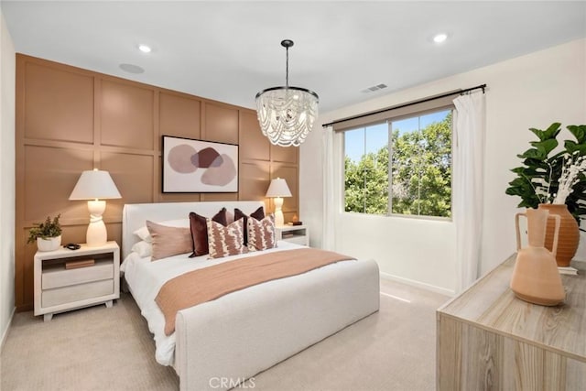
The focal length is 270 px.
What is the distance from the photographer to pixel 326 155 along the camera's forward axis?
4.46 metres

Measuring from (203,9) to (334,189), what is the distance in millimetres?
3085

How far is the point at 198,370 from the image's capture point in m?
1.56

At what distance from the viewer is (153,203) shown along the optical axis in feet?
11.1

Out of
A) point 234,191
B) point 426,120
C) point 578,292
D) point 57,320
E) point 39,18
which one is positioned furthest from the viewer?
point 234,191

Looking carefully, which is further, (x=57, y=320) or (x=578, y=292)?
(x=57, y=320)

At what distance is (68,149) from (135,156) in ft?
2.12

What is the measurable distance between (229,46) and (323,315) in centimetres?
257

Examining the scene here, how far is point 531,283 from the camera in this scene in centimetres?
115

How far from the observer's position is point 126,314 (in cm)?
267

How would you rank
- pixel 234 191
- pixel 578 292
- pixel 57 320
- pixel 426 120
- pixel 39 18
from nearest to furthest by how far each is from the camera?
pixel 578 292 → pixel 39 18 → pixel 57 320 → pixel 426 120 → pixel 234 191

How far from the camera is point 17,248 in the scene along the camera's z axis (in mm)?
2650

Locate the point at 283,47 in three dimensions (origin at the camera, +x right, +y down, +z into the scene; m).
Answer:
(-0.09, -1.40, 2.51)

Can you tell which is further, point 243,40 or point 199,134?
point 199,134

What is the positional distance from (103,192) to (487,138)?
4116 millimetres

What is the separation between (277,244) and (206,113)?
7.14 ft

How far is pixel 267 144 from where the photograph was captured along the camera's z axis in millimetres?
4629

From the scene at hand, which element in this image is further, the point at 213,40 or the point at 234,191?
the point at 234,191

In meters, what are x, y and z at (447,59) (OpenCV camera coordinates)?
(1.59, -1.41, 2.73)

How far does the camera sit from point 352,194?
4340mm

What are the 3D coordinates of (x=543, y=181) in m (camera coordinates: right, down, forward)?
(2.35, -0.13, 2.49)

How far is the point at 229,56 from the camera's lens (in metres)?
2.69

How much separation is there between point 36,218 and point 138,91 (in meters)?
1.80
